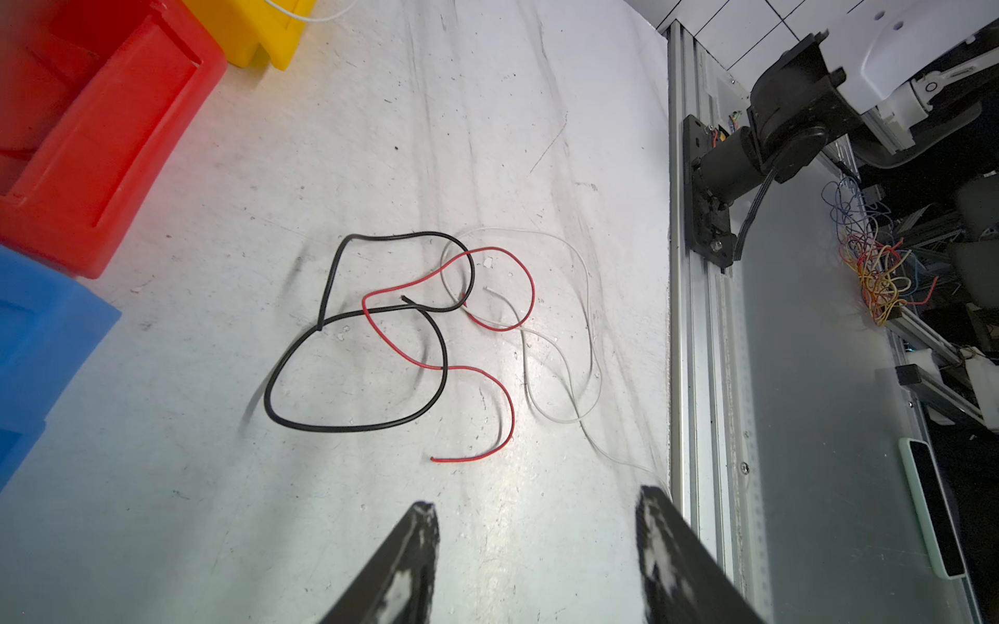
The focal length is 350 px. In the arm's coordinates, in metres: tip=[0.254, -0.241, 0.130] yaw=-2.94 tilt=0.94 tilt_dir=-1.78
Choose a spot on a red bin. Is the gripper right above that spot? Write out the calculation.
Red bin: at (112, 70)
Going straight down, the gripper lands at: (418, 484)
Error right in the image ≈ -0.141 m
Error up in the image ≈ 0.143 m
Image right, in the arm's axes = (cos(yaw), sin(yaw)) = (cos(-2.94), sin(-2.94)) = (-0.980, -0.200)
Image up, in the arm's axes = (-sin(yaw), cos(yaw)) = (0.200, -0.980)
Move = error right * image right + error up * image up = -0.141 * (-0.980, -0.200) + 0.143 * (0.200, -0.980) = (0.167, -0.112) m
Goal = tip + move = (0.254, -0.241) + (0.167, -0.112) = (0.421, -0.353) m
Distance to move = sqrt(0.167^2 + (-0.112)^2) = 0.201 m
Lined up (within 0.02 m)? 0.201 >= 0.02, so no
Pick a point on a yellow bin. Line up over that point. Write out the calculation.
Yellow bin: at (244, 24)
Going straight down, the gripper lands at: (418, 484)
Error right in the image ≈ -0.113 m
Error up in the image ≈ 0.197 m
Image right, in the arm's axes = (cos(yaw), sin(yaw)) = (cos(-2.94), sin(-2.94)) = (-0.980, -0.200)
Image up, in the arm's axes = (-sin(yaw), cos(yaw)) = (0.200, -0.980)
Move = error right * image right + error up * image up = -0.113 * (-0.980, -0.200) + 0.197 * (0.200, -0.980) = (0.150, -0.170) m
Goal = tip + move = (0.254, -0.241) + (0.150, -0.170) = (0.404, -0.411) m
Distance to move = sqrt(0.150^2 + (-0.170)^2) = 0.227 m
Lined up to begin with (within 0.02 m)? 0.227 >= 0.02, so no
